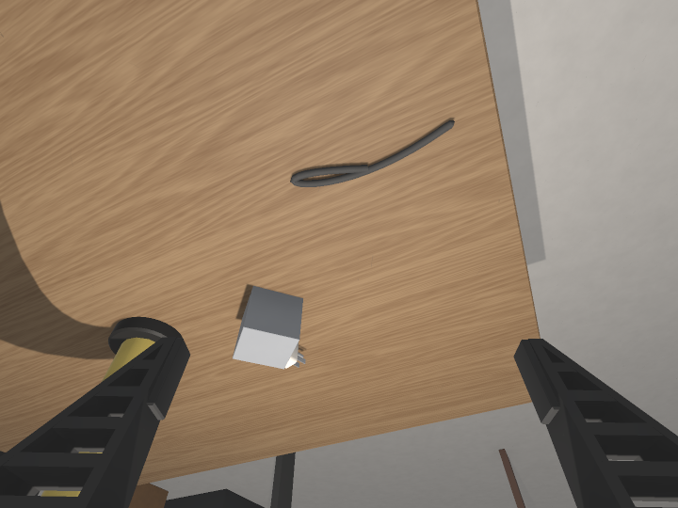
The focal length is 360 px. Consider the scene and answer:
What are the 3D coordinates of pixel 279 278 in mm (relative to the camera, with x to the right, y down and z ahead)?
(-70, 29, 421)

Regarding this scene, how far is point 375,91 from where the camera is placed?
0.288 metres

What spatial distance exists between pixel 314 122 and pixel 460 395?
1.663 feet

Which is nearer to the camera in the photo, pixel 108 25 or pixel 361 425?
pixel 108 25

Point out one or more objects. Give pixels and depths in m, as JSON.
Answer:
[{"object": "cube", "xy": [269, 328], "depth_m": 0.391}]

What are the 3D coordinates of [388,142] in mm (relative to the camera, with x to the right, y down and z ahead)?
(43, -98, 315)

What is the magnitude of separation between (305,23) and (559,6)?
784mm

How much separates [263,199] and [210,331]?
0.746ft

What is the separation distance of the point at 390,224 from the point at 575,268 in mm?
1165

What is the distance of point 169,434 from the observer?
68.3cm

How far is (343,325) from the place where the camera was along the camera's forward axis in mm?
477

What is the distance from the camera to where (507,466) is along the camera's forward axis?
2153 millimetres

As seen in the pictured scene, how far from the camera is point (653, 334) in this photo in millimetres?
1492

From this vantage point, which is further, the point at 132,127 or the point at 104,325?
the point at 104,325

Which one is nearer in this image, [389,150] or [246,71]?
[246,71]

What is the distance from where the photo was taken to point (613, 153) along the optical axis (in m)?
0.973

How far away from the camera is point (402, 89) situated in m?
0.287

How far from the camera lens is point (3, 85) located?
0.925ft
